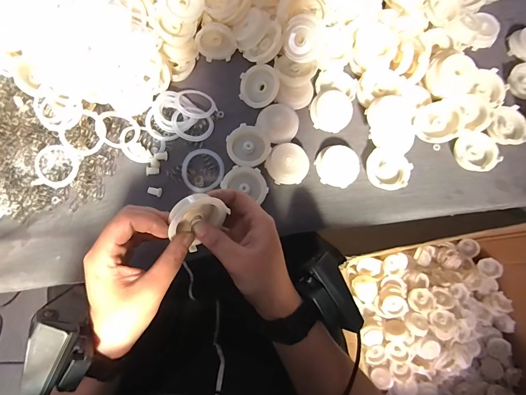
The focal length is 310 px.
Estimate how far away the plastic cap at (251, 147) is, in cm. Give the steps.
Edge pixels: (226, 145), (270, 145)
True span: about 5.7 cm
Span in pixels = 270 - 226 = 44 px
Distance = focal length * true span / span in pixels = 310 * 5.7 / 44 = 40.2 cm
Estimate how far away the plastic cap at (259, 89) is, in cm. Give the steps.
Edge pixels: (259, 64), (259, 108)
True span: about 5.8 cm
Span in pixels = 108 - 64 = 44 px
Distance = focal length * true span / span in pixels = 310 * 5.8 / 44 = 40.9 cm
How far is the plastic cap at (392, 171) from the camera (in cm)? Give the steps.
Edge pixels: (366, 168), (413, 168)
True span: about 6.1 cm
Span in pixels = 413 - 366 = 47 px
Distance = focal length * true span / span in pixels = 310 * 6.1 / 47 = 40.2 cm
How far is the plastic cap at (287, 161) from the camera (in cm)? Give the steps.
Edge pixels: (264, 164), (309, 164)
True span: about 5.7 cm
Span in pixels = 309 - 264 = 45 px
Distance = focal length * true span / span in pixels = 310 * 5.7 / 45 = 39.3 cm
